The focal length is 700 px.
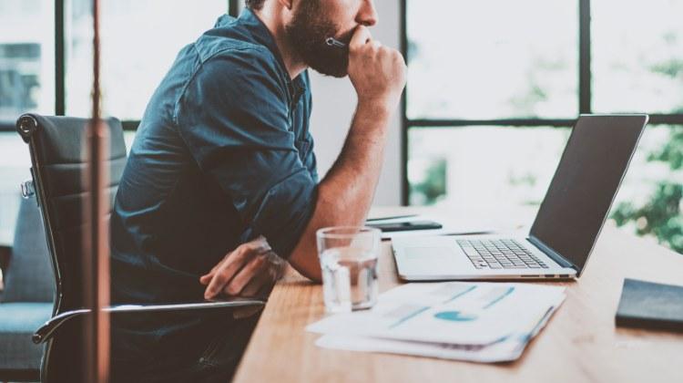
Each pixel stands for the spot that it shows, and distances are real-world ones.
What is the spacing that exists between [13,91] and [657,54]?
3275mm

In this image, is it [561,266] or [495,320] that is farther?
[561,266]

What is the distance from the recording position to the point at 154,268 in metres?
1.26

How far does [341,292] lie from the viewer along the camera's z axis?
2.76 feet

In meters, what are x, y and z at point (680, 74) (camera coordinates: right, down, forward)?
(1.66, -0.57, 3.40)

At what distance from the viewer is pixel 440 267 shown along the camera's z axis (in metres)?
1.07

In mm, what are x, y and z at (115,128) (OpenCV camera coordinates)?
(-543, -152, 1668)

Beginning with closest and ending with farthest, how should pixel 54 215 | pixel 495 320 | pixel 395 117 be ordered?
pixel 495 320 < pixel 54 215 < pixel 395 117

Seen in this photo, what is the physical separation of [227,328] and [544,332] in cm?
62

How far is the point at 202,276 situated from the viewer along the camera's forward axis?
1.17m

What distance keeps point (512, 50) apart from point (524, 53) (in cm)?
6

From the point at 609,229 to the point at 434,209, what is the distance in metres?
0.63

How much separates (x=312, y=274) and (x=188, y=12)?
2749 mm

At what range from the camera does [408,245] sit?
1312 millimetres

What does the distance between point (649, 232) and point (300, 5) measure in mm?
2614

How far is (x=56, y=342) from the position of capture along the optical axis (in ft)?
4.05

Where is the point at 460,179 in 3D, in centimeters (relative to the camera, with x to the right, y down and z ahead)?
(60, -6, 351)

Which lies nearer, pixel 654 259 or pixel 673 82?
pixel 654 259

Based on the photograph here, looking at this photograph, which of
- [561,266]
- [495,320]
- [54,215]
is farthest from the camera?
[54,215]

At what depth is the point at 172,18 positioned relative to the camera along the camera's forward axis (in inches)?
139

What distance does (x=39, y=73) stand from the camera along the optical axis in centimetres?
357

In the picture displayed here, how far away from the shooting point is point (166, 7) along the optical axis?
352cm

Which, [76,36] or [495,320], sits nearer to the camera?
[495,320]
